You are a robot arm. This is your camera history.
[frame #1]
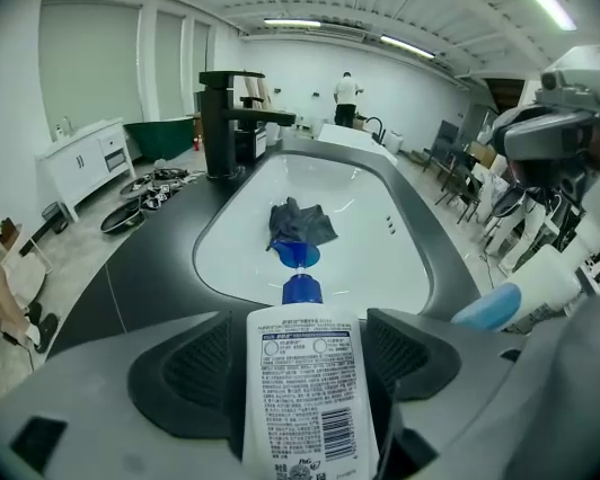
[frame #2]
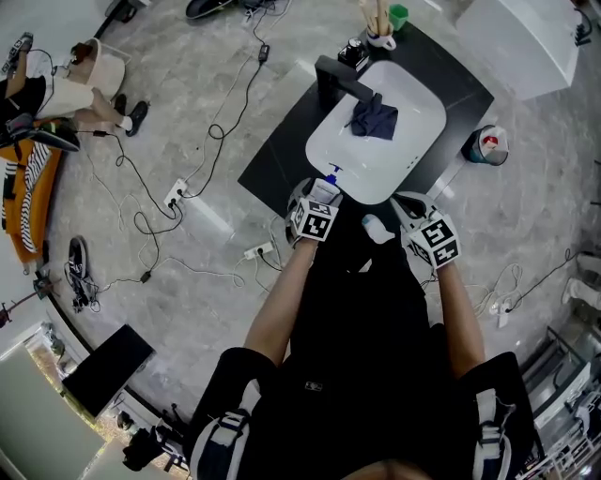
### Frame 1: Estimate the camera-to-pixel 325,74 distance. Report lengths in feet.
10.0 ft

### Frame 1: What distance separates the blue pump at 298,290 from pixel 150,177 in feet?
7.3 ft

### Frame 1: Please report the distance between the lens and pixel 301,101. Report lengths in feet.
11.8 ft

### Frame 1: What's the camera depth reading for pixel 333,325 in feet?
0.3 ft

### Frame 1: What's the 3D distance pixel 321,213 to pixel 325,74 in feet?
15.5 ft

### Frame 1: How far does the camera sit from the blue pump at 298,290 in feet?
0.4 ft

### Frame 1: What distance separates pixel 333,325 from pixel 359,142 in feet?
6.5 ft

